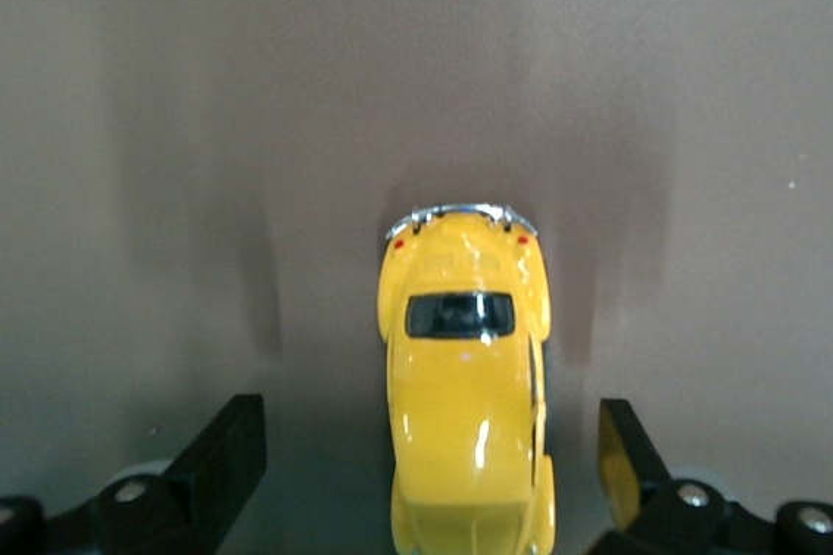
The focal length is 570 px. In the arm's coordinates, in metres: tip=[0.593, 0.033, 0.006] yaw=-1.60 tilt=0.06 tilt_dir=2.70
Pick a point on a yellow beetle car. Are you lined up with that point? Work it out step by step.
Yellow beetle car: pixel (462, 301)
Spot straight below the gripper: (436, 411)
Offset right in the picture ≈ 0.009 m
Offset up in the picture ≈ 0.040 m
Picture right, in the arm's axes = (cos(yaw), sin(yaw)) = (cos(-1.60), sin(-1.60)) = (-0.029, -1.000)
Picture up, in the arm's axes = (-sin(yaw), cos(yaw)) = (1.000, -0.029)
Move = offset right · picture right + offset up · picture up = 0.009 · (-0.029, -1.000) + 0.040 · (1.000, -0.029) = (0.040, -0.010) m
Target = tip + move = (0.593, 0.033) + (0.040, -0.010) = (0.633, 0.023) m
Distance to move = √(0.040² + (-0.010)²) = 0.041 m
Lined up (within 0.02 m)? 0.041 ≥ 0.02, so no
